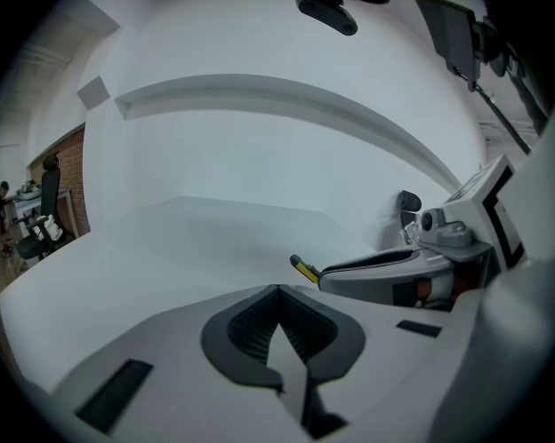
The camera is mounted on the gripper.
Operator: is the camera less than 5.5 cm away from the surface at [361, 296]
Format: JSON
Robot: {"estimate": false}
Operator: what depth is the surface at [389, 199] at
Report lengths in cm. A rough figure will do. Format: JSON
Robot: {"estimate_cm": 94}
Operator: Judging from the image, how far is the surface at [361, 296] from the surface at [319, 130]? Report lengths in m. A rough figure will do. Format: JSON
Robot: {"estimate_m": 0.92}
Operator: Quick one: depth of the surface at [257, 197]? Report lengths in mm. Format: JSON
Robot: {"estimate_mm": 854}
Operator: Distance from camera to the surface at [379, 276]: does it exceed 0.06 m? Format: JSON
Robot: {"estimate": true}
